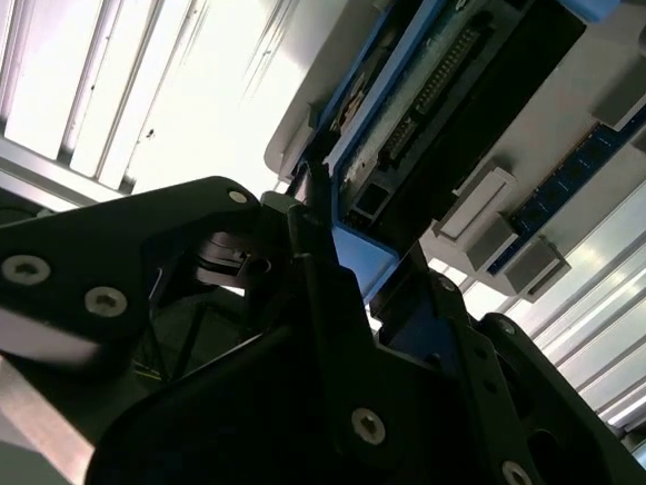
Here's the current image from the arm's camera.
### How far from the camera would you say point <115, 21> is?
23.2cm

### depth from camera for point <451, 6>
11.0cm

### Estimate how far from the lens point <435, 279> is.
12.3cm

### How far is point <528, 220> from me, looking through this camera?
26.7cm

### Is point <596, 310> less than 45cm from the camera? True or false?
True

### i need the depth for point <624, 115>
22.6cm

